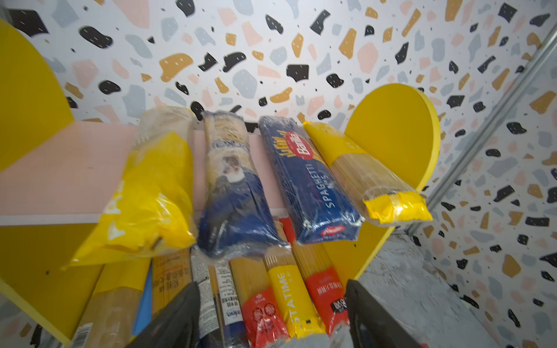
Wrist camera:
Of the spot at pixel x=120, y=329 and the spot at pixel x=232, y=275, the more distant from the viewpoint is the spot at pixel x=232, y=275.
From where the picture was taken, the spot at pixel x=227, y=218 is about 6.3 inches away.
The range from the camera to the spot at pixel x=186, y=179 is 7.8 inches.
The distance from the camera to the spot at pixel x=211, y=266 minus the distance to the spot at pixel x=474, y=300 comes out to -10.5 inches.
